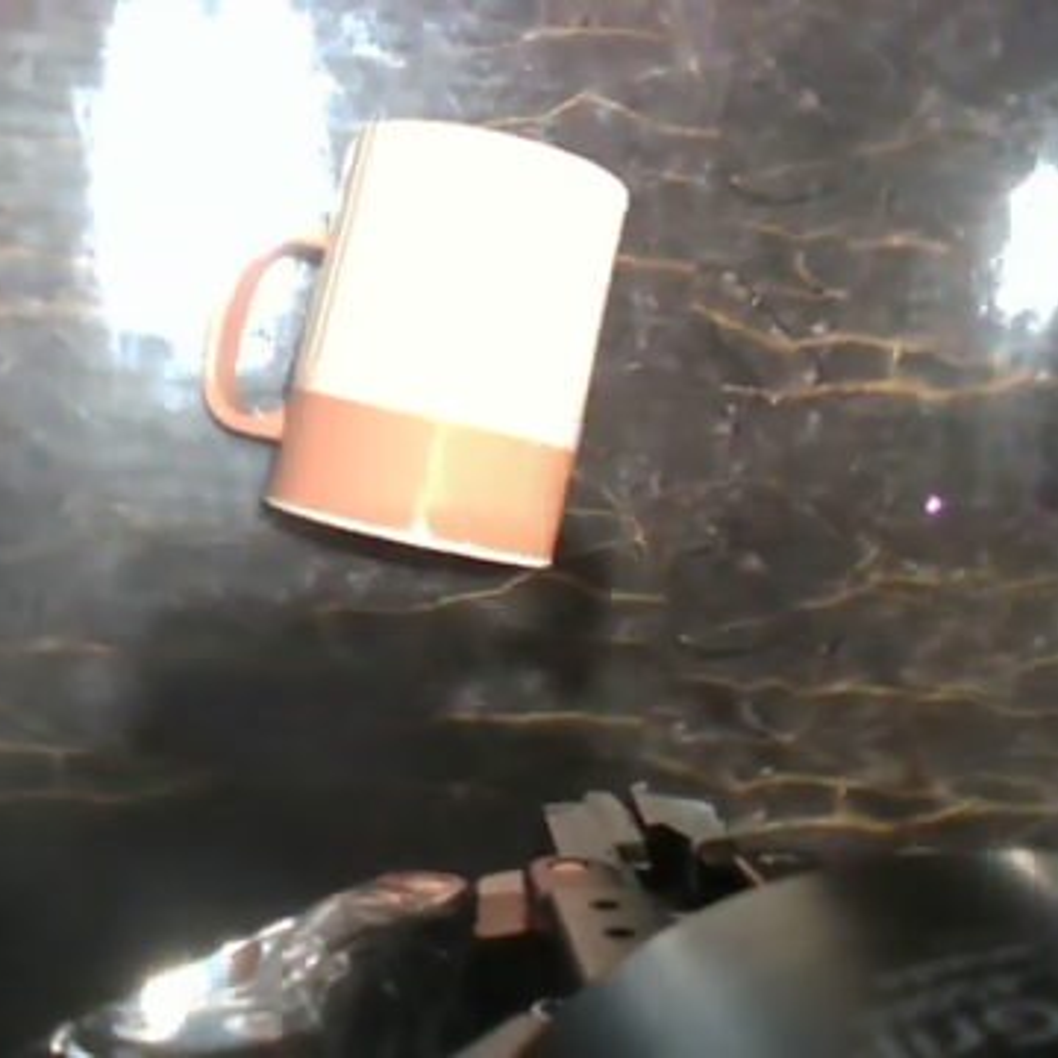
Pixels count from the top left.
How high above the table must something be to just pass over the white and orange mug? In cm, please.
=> The top of the white and orange mug is 7.6 cm above the table.
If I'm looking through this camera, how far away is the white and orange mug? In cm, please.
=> The camera sees the white and orange mug at a depth of 33.8 cm.
